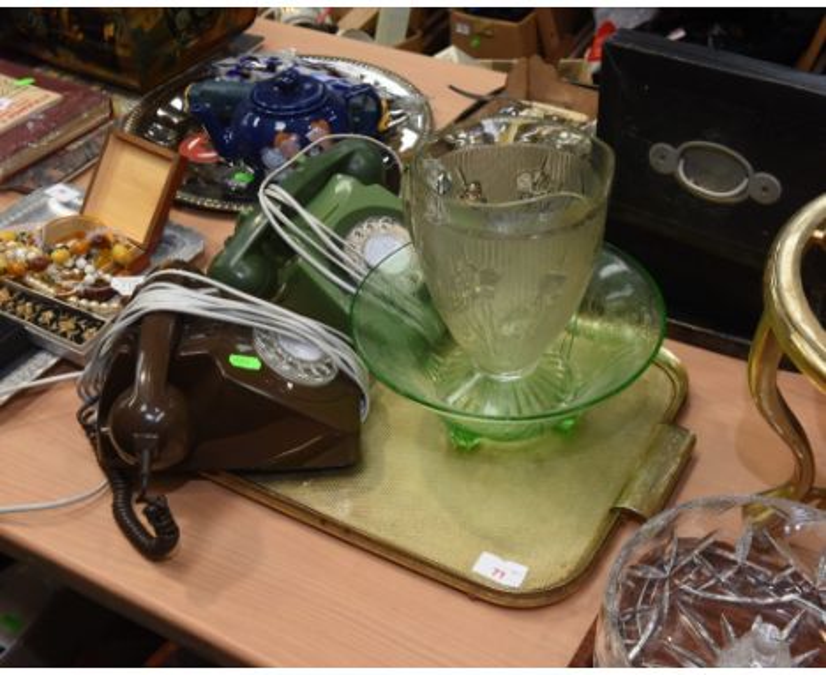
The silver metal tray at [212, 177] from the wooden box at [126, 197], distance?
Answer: roughly 12.0 centimetres
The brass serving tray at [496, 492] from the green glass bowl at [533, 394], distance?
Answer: roughly 8.9 centimetres
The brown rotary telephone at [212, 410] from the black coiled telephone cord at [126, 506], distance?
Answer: roughly 9.9 centimetres
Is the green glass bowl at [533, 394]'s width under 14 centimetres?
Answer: nope
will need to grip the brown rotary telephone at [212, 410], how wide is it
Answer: roughly 20.7 centimetres
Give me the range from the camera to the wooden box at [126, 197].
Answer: roughly 142.6 centimetres
